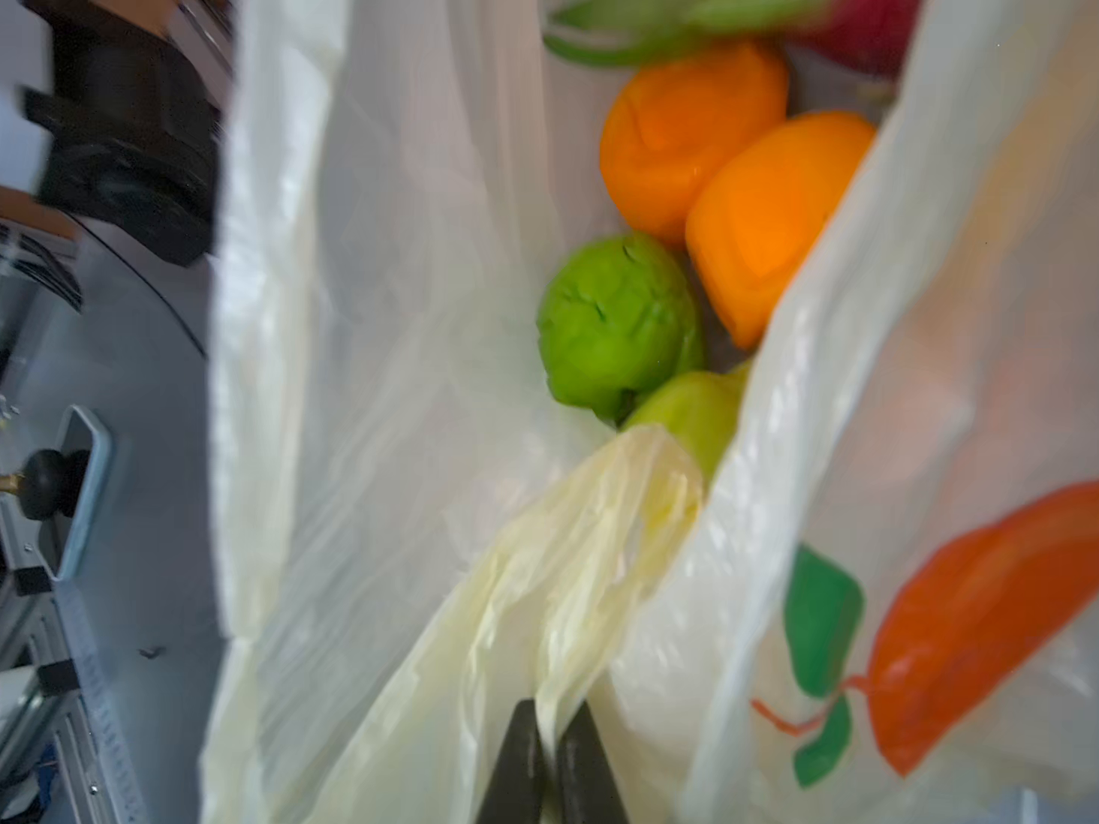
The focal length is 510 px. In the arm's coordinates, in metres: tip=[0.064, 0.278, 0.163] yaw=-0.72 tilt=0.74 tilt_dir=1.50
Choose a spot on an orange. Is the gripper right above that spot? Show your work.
Orange: pixel (760, 214)
Going straight down, the gripper lands at: (706, 588)
Gap right in the image ≈ 0.035 m
Gap up in the image ≈ 0.121 m
Image right, in the arm's axes = (cos(yaw), sin(yaw)) = (cos(-0.72), sin(-0.72)) = (0.752, -0.659)
Image up, in the arm's axes = (-sin(yaw), cos(yaw)) = (0.659, 0.752)
Move = gap right * image right + gap up * image up = 0.035 * (0.752, -0.659) + 0.121 * (0.659, 0.752) = (0.106, 0.068) m
Target = tip + move = (0.064, 0.278) + (0.106, 0.068) = (0.170, 0.346) m
Length of the move = sqrt(0.106^2 + 0.068^2) = 0.126 m
Lined up (within 0.02 m)? 0.126 >= 0.02, so no
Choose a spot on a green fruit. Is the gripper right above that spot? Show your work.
Green fruit: pixel (621, 335)
Going straight down, the gripper lands at: (706, 588)
Gap right in the image ≈ -0.014 m
Gap up in the image ≈ 0.093 m
Image right, in the arm's axes = (cos(yaw), sin(yaw)) = (cos(-0.72), sin(-0.72)) = (0.752, -0.659)
Image up, in the arm's axes = (-sin(yaw), cos(yaw)) = (0.659, 0.752)
Move = gap right * image right + gap up * image up = -0.014 * (0.752, -0.659) + 0.093 * (0.659, 0.752) = (0.051, 0.079) m
Target = tip + move = (0.064, 0.278) + (0.051, 0.079) = (0.115, 0.357) m
Length of the move = sqrt(0.051^2 + 0.079^2) = 0.094 m
Lined up (within 0.02 m)? 0.094 >= 0.02, so no
